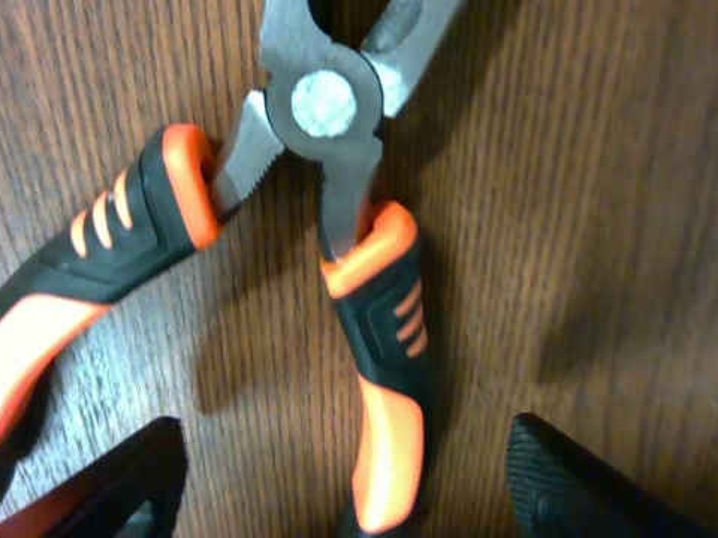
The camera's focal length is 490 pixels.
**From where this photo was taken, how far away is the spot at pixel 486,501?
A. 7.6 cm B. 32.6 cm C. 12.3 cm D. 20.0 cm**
C

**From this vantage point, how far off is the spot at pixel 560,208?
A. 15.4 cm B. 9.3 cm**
B

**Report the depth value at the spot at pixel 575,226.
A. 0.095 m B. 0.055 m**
A

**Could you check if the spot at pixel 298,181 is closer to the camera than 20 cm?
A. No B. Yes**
B

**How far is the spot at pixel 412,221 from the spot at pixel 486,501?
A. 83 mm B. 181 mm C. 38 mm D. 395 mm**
A

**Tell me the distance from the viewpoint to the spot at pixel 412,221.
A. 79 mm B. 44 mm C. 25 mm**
A

